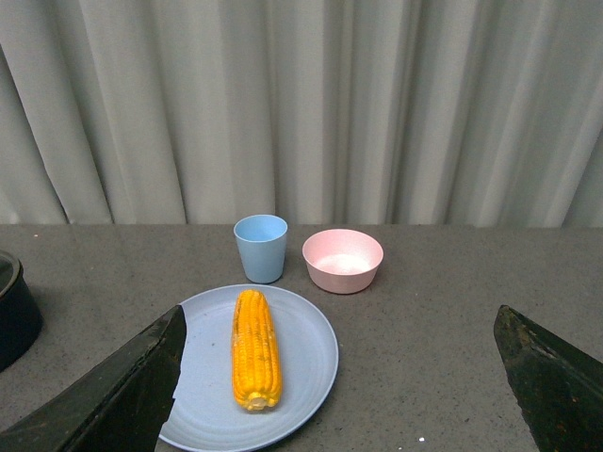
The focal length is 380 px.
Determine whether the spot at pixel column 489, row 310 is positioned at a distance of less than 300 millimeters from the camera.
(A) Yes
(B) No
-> (B) No
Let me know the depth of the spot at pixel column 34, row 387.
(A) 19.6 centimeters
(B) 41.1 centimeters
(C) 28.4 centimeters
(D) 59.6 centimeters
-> (B) 41.1 centimeters
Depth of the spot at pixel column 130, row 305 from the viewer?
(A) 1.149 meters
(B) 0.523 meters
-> (B) 0.523 meters
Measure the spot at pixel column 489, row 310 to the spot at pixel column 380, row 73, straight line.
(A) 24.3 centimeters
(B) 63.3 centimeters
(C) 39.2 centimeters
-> (C) 39.2 centimeters
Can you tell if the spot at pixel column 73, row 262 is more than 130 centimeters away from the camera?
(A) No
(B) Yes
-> (A) No
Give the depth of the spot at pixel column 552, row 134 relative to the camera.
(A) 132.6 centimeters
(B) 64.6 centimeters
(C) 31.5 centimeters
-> (B) 64.6 centimeters
